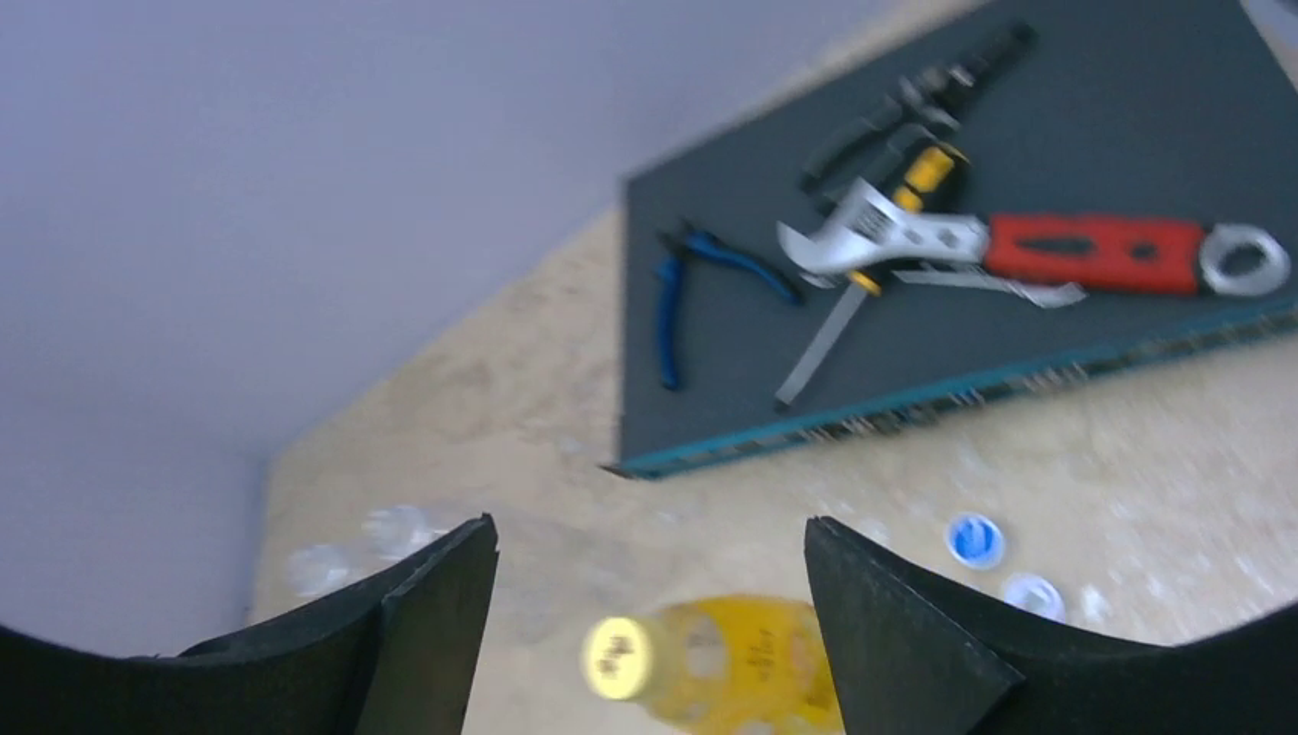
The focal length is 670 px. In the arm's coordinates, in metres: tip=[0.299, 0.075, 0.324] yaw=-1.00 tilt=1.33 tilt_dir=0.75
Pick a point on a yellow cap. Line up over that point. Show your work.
Yellow cap: at (619, 646)
Going straight down, the gripper lands at: (983, 672)
Error right in the image ≈ -0.079 m
Error up in the image ≈ -0.005 m (measured parallel to the ground, though from here the point appears above the landing spot)
Image right, in the arm's axes = (cos(yaw), sin(yaw)) = (cos(-1.00), sin(-1.00)) = (0.540, -0.841)
Image up, in the arm's axes = (-sin(yaw), cos(yaw)) = (0.841, 0.540)
Move = error right · image right + error up · image up = -0.079 · (0.540, -0.841) + (-0.005) · (0.841, 0.540) = (-0.047, 0.064) m
New position = tip + move = (0.299, 0.075) + (-0.047, 0.064) = (0.252, 0.139) m
Length of the move = √((-0.047)² + 0.064²) = 0.079 m
Lined up before the move (within 0.02 m)? 0.079 ≥ 0.02, so no
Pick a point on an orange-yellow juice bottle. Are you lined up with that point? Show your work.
Orange-yellow juice bottle: at (718, 662)
Going straight down, the gripper lands at: (983, 672)
Error right in the image ≈ -0.064 m
Error up in the image ≈ -0.007 m
Image right, in the arm's axes = (cos(yaw), sin(yaw)) = (cos(-1.00), sin(-1.00)) = (0.540, -0.841)
Image up, in the arm's axes = (-sin(yaw), cos(yaw)) = (0.841, 0.540)
Move = error right · image right + error up · image up = -0.064 · (0.540, -0.841) + (-0.007) · (0.841, 0.540) = (-0.040, 0.050) m
New position = tip + move = (0.299, 0.075) + (-0.040, 0.050) = (0.259, 0.125) m
Length of the move = √((-0.040)² + 0.050²) = 0.064 m
Lined up (within 0.02 m)? 0.064 ≥ 0.02, so no
